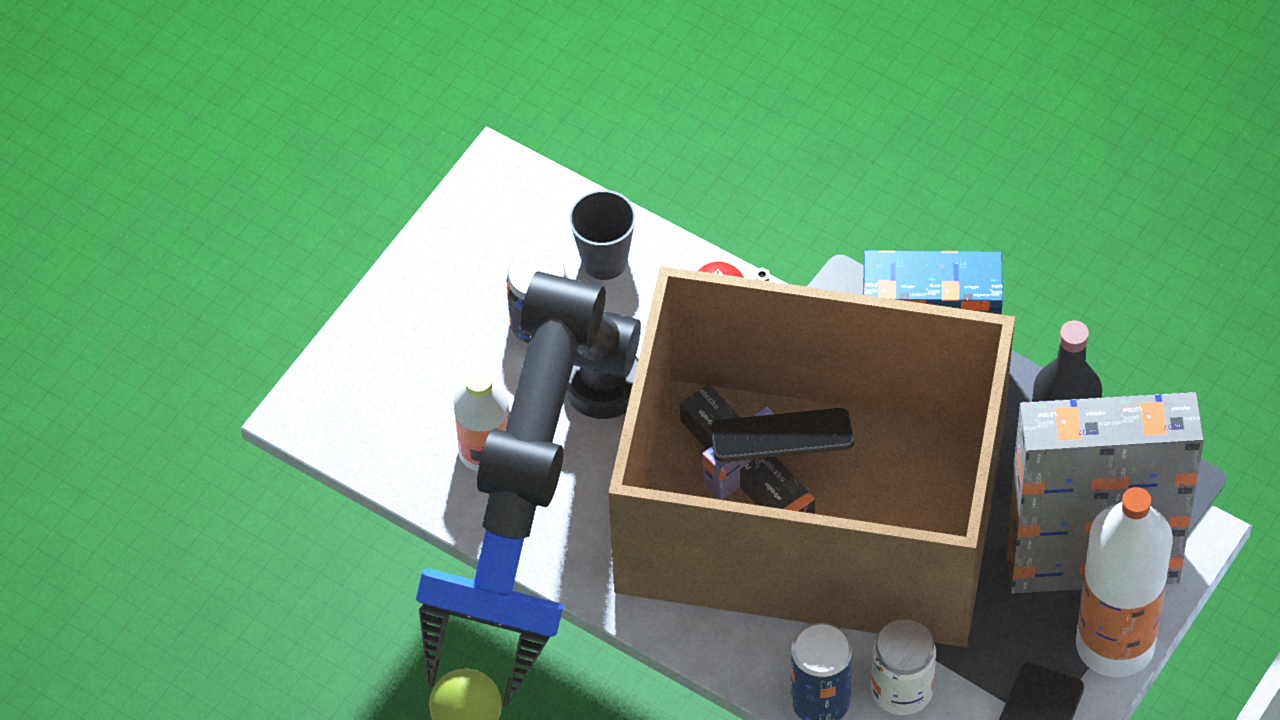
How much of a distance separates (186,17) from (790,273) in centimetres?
97.4

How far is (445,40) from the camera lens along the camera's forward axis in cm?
603.6

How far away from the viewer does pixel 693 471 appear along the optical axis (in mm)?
4817

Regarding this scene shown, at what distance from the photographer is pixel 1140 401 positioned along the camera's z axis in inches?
177.01

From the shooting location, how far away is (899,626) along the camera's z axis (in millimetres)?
4587

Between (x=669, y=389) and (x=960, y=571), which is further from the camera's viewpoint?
(x=669, y=389)

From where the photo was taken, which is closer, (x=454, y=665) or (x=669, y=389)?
(x=669, y=389)

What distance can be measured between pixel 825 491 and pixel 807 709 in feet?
0.978

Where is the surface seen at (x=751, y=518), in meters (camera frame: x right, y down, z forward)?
(0.120, 0.171, 4.540)

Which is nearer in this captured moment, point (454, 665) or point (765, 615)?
point (765, 615)

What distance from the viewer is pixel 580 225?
4.949 m

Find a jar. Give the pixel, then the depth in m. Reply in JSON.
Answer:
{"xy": [903, 667], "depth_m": 4.560}

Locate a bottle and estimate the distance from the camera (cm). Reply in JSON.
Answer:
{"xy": [478, 414], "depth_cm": 473.7}

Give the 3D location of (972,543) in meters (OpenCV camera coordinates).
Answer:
(0.356, 0.196, 4.507)

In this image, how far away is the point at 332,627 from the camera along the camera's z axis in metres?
5.521

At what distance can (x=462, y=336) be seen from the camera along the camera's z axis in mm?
4931

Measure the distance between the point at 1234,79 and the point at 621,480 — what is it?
1.732 meters

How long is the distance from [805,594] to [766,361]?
303 mm

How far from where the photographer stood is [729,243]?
5835 millimetres
